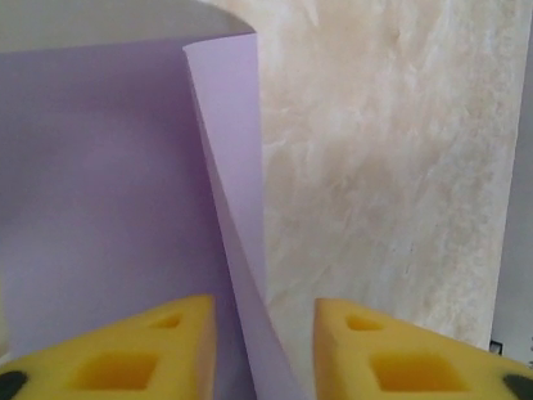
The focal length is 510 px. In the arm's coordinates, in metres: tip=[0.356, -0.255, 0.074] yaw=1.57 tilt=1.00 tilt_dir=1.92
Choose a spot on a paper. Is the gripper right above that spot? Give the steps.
Paper: pixel (121, 160)
Spot straight below the gripper: (72, 251)
Offset right in the picture ≈ 0.016 m
Offset up in the picture ≈ 0.021 m
Picture right, in the arm's axes = (cos(yaw), sin(yaw)) = (cos(1.57), sin(1.57)) = (0.001, 1.000)
Picture up, in the arm's axes = (-sin(yaw), cos(yaw)) = (-1.000, 0.001)
Move = offset right × picture right + offset up × picture up = 0.016 × (0.001, 1.000) + 0.021 × (-1.000, 0.001) = (-0.021, 0.016) m
Target = tip + move = (0.356, -0.255) + (-0.021, 0.016) = (0.335, -0.239) m
Length of the move = √((-0.021)² + 0.016²) = 0.026 m
Lined up (within 0.02 m)? 0.026 ≥ 0.02, so no
